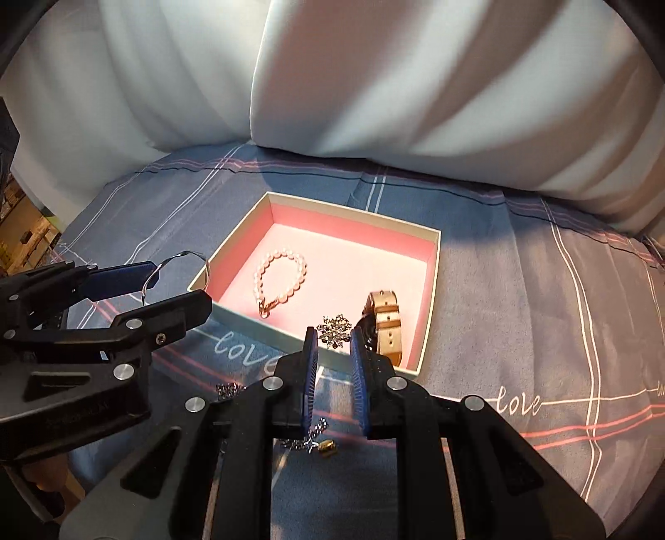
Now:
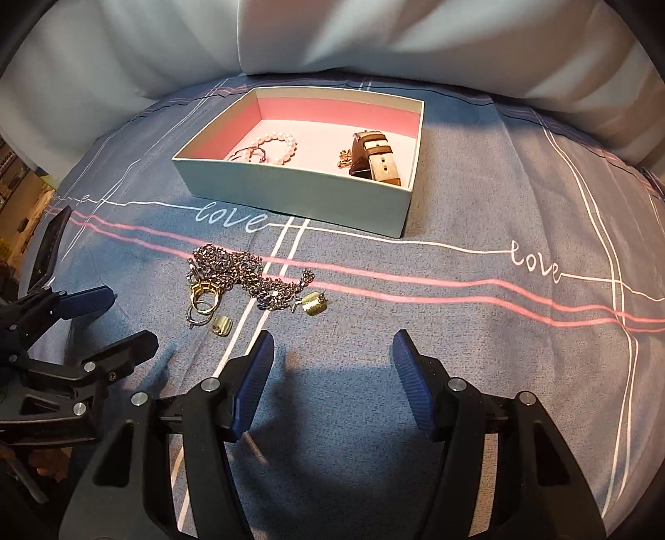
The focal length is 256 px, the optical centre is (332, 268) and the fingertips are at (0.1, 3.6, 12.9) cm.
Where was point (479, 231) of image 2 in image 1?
[474, 377]
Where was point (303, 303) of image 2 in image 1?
[318, 447]
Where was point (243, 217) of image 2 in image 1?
[261, 356]
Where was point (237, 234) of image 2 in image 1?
[256, 374]
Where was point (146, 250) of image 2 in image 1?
[168, 371]
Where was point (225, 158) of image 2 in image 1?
[237, 275]
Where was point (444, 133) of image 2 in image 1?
[455, 255]
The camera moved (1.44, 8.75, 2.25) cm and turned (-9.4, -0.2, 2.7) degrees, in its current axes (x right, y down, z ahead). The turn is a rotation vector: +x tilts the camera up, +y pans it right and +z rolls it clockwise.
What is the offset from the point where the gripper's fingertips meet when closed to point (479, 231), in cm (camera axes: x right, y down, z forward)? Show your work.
Match in image 1: (474, 377)
Lens distortion: too large to triangulate
Estimated depth ≈ 17.2 cm
Right of the camera ≈ 11.3 cm
Down from the camera ≈ -2.9 cm
Offset = (right, down, depth) − fingertips = (11.3, -2.9, 17.2) − (0.1, 3.6, 12.9) = (11.2, -6.5, 4.3) cm
Between the fingers? no
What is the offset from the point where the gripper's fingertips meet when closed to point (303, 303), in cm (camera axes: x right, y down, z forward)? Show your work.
Match in image 1: (318, 447)
Lens distortion: too large to triangulate
Estimated depth ≈ 15.6 cm
Right of the camera = (x − centre x) × depth / focal length = (303 − 332) × 15.6 / 256 = -1.8 cm
Down from the camera = (y − centre y) × depth / focal length = (303 − 268) × 15.6 / 256 = 2.1 cm
Offset = (right, down, depth) − fingertips = (-1.8, 2.1, 15.6) − (0.1, 3.6, 12.9) = (-1.9, -1.5, 2.7) cm
Between the fingers? no
